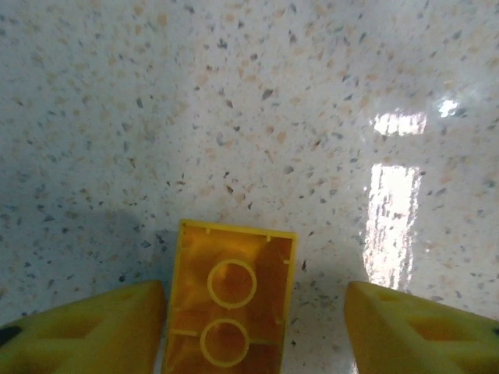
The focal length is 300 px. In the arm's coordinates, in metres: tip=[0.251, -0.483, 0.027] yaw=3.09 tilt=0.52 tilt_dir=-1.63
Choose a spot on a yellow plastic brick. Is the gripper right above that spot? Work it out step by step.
Yellow plastic brick: pixel (231, 308)
Where the gripper would land: (253, 297)
Gap right in the picture ≈ -0.006 m
Gap up in the picture ≈ 0.001 m
Picture right, in the arm's axes = (cos(yaw), sin(yaw)) = (cos(3.09), sin(3.09)) = (-0.999, 0.052)
Picture up, in the arm's axes = (-sin(yaw), cos(yaw)) = (-0.052, -0.999)
Move = gap right · picture right + gap up · picture up = -0.006 · (-0.999, 0.052) + 0.001 · (-0.052, -0.999) = (0.006, -0.001) m
Goal = tip + move = (0.251, -0.483) + (0.006, -0.001) = (0.257, -0.484) m
Distance to move = √(0.006² + (-0.001)²) = 0.006 m
Lined up (within 0.02 m)? 0.006 < 0.02, so yes
